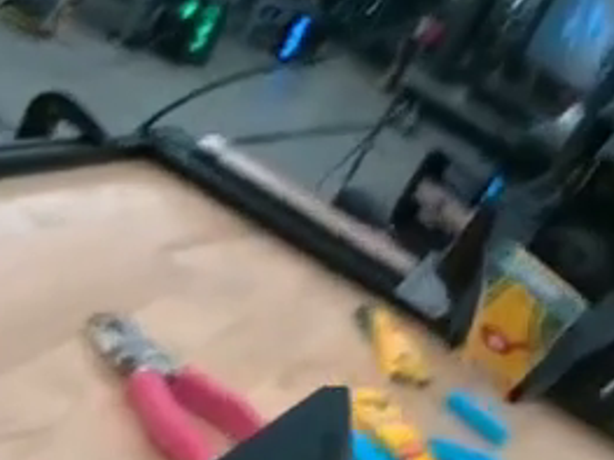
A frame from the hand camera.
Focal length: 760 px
[request] How far off is the point at (166, 227) from whoever took this picture?
[reply] 2.1 feet
[request] Tell me how far into the scene the point at (117, 26) sits, measured from the camera.
[reply] 16.1 feet
[request] Answer this for the image: the point at (1, 47) closer to the camera than the point at (435, 85)? Yes or no?
[reply] no
